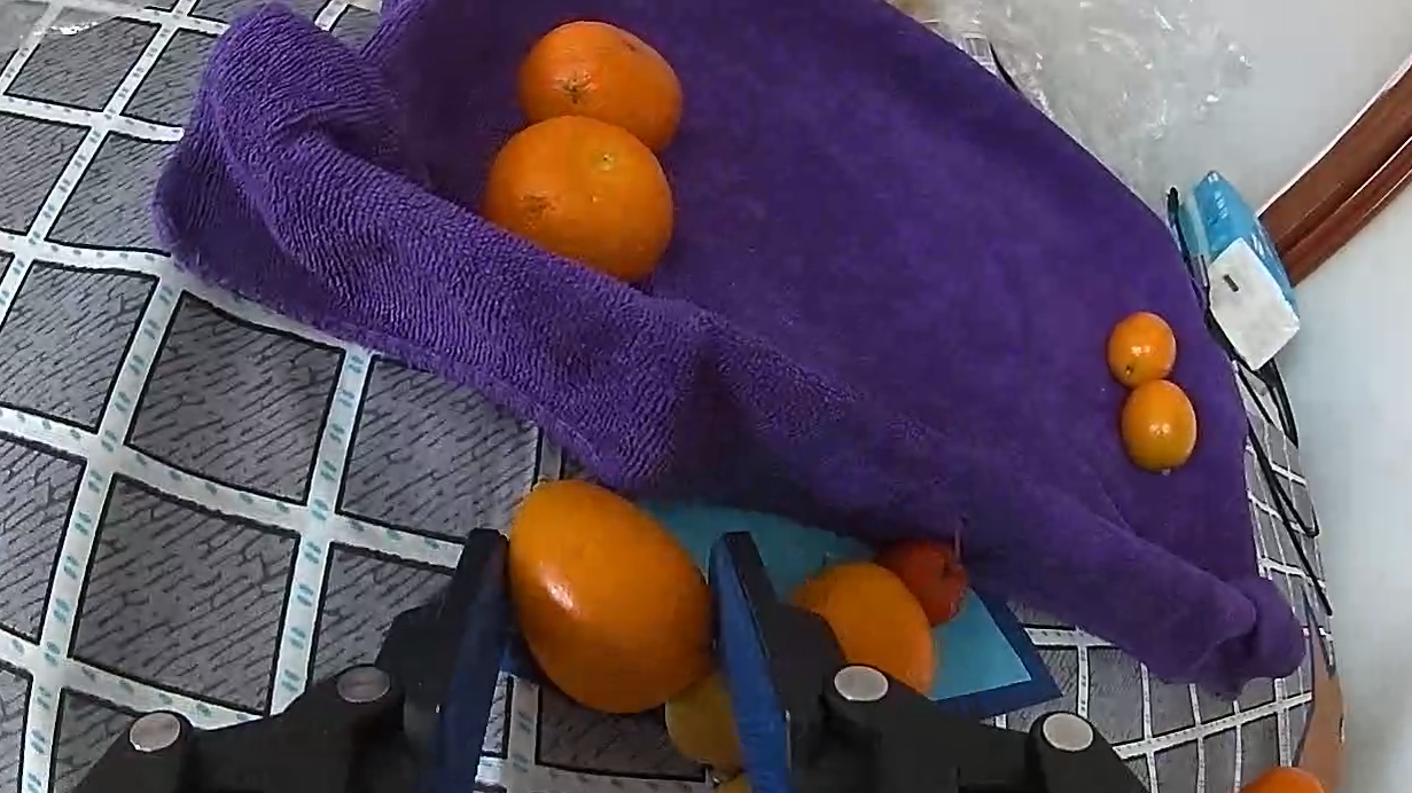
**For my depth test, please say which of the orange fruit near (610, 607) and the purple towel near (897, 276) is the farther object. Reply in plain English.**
In this photo, of the orange fruit near (610, 607) and the purple towel near (897, 276), the more distant one is the purple towel.

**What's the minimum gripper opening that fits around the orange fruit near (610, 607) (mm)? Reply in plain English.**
Side to side, the width of the orange fruit near (610, 607) is about 29 mm.

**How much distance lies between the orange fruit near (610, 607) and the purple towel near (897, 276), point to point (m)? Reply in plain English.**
The real-world distance between the orange fruit near (610, 607) and the purple towel near (897, 276) is approximately 0.149 m.

